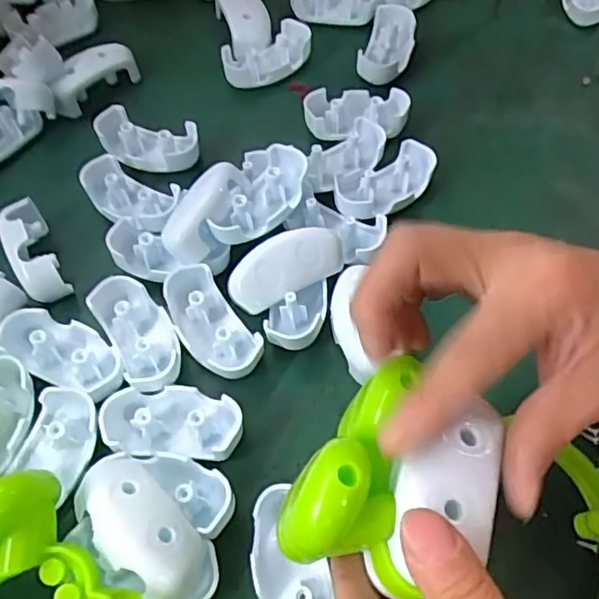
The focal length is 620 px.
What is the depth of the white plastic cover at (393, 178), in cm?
38.2
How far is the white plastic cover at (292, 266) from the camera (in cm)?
34.0
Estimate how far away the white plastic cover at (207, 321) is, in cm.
33.5
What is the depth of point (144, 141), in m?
0.389
